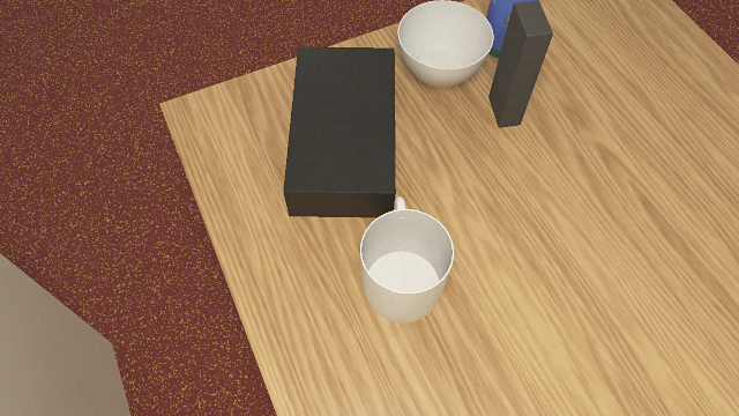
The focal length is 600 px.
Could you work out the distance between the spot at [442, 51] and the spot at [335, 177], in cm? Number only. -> 29.0
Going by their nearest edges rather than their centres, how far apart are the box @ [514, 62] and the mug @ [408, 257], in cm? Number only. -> 19.5
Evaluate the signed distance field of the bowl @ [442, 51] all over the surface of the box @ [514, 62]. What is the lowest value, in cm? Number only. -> 1.8
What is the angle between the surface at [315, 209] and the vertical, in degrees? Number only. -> 0
